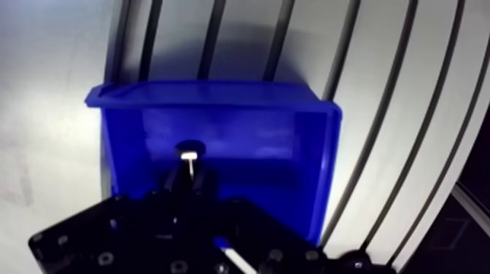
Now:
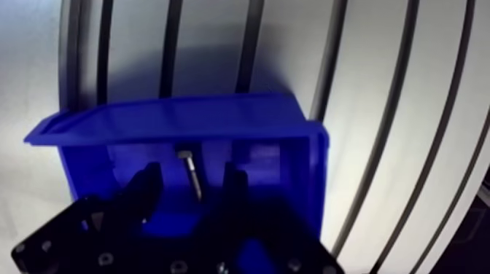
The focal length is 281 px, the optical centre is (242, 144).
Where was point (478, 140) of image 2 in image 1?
[457, 137]
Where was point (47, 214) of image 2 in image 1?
[70, 180]
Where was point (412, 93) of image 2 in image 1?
[402, 93]
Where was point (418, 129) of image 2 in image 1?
[406, 122]
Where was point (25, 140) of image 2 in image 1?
[85, 101]
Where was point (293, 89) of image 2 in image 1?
[308, 81]
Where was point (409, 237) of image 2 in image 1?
[395, 217]
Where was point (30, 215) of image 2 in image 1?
[52, 181]
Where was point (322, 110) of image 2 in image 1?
[331, 98]
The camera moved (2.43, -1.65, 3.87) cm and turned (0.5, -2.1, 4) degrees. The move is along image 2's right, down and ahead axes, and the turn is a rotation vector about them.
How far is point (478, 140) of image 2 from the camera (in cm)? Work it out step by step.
In image 1: (457, 137)
Lens distortion: too large to triangulate
Depth by eye: about 17.4 cm
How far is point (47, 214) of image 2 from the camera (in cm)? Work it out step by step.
In image 1: (70, 180)
Lens distortion: too large to triangulate
Depth by eye: about 21.8 cm
